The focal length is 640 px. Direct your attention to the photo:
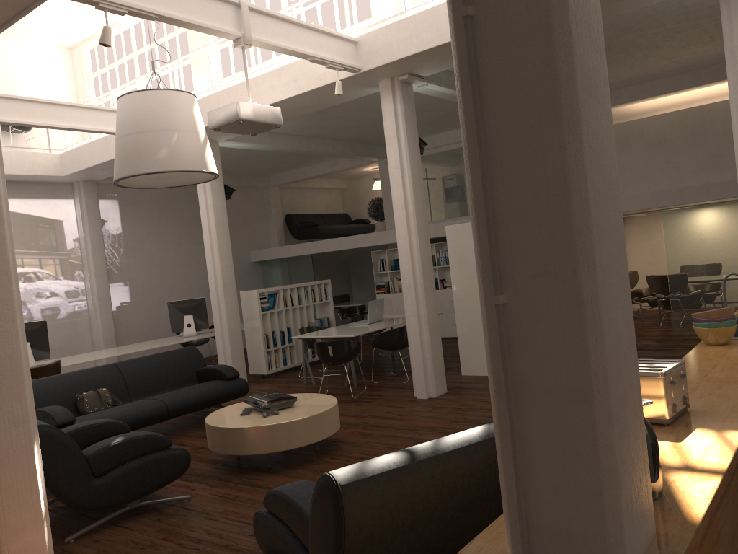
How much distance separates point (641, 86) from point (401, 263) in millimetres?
7487

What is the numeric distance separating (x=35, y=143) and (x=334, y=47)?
31.9 ft

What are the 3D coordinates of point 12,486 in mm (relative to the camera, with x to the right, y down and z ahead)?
(-2809, 1650, 5038)

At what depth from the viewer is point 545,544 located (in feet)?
6.93

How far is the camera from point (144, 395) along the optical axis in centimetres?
994

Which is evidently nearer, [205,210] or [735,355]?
[735,355]

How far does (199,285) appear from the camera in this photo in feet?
61.0

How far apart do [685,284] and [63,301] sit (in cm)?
1403

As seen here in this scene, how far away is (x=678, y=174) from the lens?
45.5ft

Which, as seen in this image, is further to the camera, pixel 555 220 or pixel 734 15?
pixel 734 15

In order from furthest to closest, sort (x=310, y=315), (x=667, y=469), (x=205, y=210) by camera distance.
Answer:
(x=310, y=315)
(x=205, y=210)
(x=667, y=469)

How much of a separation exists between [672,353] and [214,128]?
8.66 metres

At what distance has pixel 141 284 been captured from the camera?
17135 millimetres

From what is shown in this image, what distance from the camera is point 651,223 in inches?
688

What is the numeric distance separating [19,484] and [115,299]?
12.1 m

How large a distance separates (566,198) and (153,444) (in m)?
5.48

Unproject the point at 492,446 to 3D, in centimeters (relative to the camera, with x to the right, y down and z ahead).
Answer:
(75, 103, 389)

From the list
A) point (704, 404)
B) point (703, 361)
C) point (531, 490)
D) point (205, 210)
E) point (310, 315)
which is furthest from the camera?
point (310, 315)

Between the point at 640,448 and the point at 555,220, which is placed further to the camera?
the point at 640,448

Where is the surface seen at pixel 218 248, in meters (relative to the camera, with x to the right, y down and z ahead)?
(-3.03, -0.57, 12.81)

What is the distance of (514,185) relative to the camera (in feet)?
6.78

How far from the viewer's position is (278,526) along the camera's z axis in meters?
4.17

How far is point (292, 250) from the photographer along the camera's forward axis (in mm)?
19083
